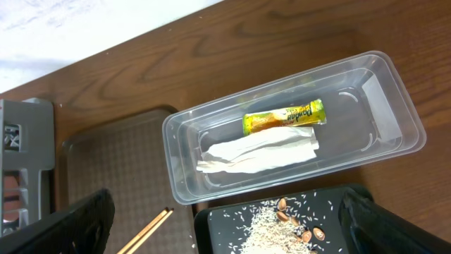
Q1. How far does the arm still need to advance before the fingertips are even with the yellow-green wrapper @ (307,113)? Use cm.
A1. 26.8

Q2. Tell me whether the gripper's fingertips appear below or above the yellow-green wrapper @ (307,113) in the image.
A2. below

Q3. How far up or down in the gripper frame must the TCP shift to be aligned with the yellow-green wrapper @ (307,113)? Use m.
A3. 0.062 down

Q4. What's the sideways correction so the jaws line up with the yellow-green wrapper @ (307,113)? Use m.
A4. 0.132 right

